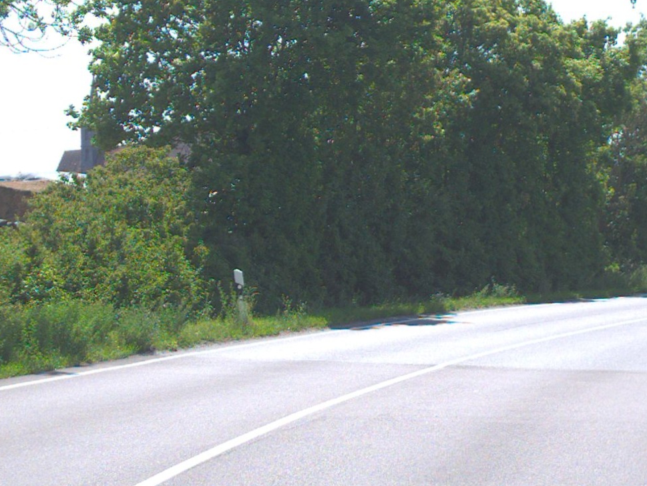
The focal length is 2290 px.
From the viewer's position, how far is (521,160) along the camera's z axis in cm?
5279

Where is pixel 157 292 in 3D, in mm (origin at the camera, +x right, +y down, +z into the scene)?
(-2509, 745, 34570)

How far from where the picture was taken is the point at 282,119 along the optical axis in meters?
41.8

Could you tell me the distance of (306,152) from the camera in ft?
142

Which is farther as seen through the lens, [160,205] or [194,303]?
[160,205]

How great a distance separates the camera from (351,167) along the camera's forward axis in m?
45.0

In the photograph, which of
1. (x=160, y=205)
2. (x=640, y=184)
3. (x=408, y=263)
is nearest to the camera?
(x=160, y=205)

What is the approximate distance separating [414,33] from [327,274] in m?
4.76

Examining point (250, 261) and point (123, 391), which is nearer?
point (123, 391)

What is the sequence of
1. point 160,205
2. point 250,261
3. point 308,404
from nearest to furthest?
point 308,404
point 160,205
point 250,261

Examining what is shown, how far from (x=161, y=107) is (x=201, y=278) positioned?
6.78 meters

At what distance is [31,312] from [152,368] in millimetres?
4875

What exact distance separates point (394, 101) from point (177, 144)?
6.62 meters

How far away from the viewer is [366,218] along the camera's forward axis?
148 ft

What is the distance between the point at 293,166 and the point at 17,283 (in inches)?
485

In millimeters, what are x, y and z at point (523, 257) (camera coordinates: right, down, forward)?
(4618, 314, 52694)

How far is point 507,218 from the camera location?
5283 cm

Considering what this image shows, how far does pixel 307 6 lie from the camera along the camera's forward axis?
137 ft

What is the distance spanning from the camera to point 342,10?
41.0 metres

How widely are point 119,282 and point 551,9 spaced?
23.9 meters

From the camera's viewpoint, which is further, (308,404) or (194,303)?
(194,303)

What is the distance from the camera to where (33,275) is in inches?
1254

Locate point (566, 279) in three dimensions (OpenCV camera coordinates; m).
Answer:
(5.82, 0.86, 54.71)
